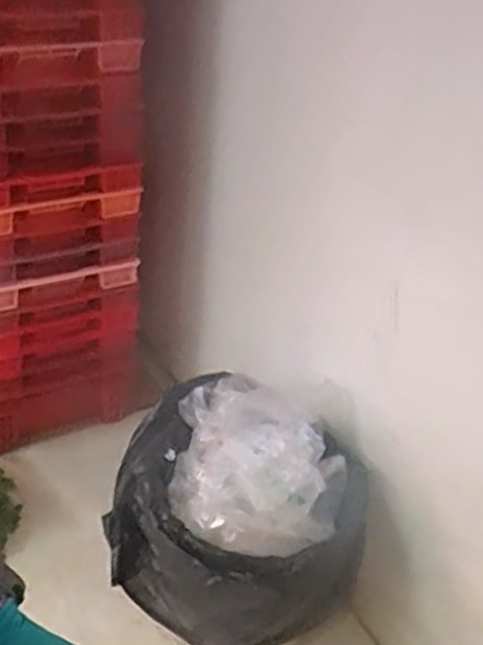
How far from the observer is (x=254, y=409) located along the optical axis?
140.0 cm

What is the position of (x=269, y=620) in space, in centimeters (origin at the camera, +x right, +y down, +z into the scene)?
(4.7, 50.3, 130.7)

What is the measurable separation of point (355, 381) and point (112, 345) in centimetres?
62.6

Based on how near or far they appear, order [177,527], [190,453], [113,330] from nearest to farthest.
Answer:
[177,527] < [190,453] < [113,330]

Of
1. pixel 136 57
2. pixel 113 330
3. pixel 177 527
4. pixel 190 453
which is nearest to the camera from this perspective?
pixel 177 527

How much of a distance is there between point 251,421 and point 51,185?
639 millimetres

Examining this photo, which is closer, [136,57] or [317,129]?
[317,129]

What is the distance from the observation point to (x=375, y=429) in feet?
4.978

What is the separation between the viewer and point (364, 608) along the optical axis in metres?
1.512

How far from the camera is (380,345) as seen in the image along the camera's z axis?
148.7 cm

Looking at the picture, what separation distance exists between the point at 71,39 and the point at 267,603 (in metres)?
1.071

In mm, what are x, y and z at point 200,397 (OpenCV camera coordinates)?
(-76, 138, 1420)

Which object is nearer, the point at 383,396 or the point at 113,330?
the point at 383,396

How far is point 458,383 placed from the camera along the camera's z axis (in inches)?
52.62

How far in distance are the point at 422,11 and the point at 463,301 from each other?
57.1 cm

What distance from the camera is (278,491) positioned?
1378 mm

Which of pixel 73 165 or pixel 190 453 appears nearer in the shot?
pixel 190 453

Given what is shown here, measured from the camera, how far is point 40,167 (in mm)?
1548

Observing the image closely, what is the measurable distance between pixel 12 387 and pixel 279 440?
2.395 ft

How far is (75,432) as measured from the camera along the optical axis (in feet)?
6.209

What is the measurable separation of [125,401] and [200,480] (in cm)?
72.1

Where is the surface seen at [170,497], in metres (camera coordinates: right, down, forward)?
(-0.127, 0.314, 1.386)

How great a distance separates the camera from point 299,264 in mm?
1601
